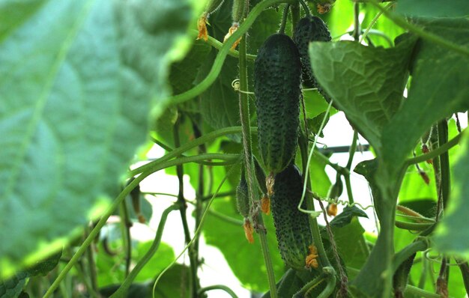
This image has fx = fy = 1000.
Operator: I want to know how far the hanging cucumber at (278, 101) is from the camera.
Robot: about 79.1 centimetres
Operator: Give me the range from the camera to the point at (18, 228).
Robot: about 56.4 centimetres
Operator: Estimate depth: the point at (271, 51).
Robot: about 79.4 centimetres
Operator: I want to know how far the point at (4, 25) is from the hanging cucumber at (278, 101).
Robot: about 25.9 centimetres
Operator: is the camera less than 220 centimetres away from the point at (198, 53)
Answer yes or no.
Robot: yes
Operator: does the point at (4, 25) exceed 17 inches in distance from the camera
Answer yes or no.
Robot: yes
